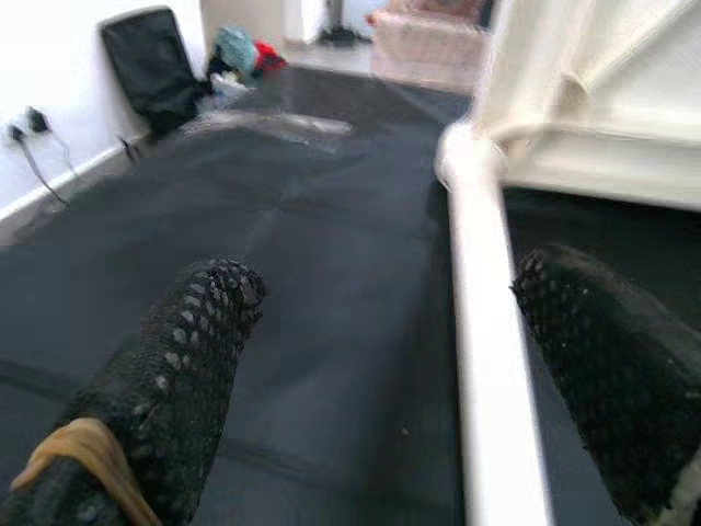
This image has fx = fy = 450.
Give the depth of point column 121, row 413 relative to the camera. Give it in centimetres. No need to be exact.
Point column 121, row 413 sits about 6 cm away.

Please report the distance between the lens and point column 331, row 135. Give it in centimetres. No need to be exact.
48 cm from the camera.

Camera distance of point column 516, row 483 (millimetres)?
Roughly 170 mm from the viewpoint.

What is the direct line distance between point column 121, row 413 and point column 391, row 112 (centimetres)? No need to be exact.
My estimate is 55 cm.

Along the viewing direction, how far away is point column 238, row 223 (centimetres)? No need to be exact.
Around 34 cm.

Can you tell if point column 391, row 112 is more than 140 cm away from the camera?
nope

